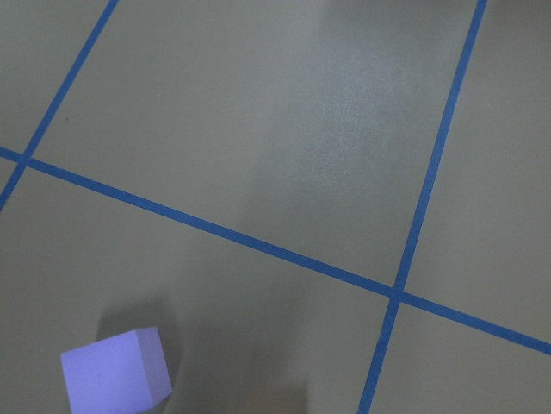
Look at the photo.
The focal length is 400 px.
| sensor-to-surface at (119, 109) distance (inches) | 16.8 |
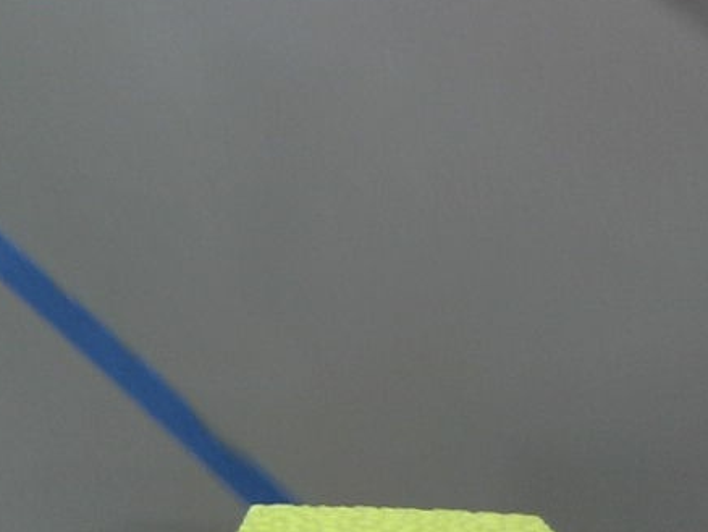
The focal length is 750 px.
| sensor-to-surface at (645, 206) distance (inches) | 9.4 |
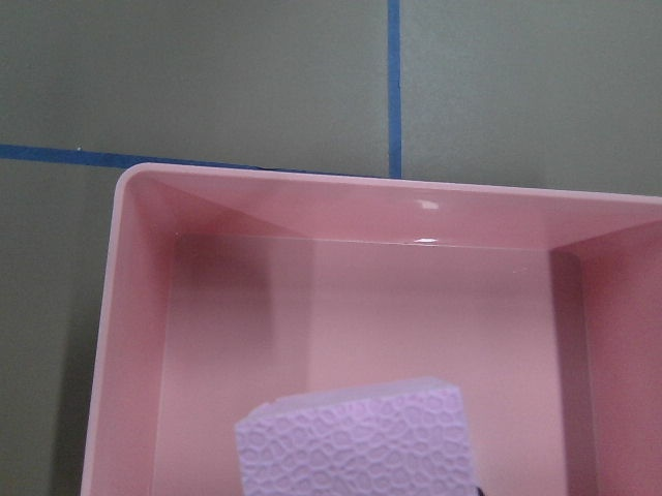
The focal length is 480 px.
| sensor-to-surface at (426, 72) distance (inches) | 15.3 |
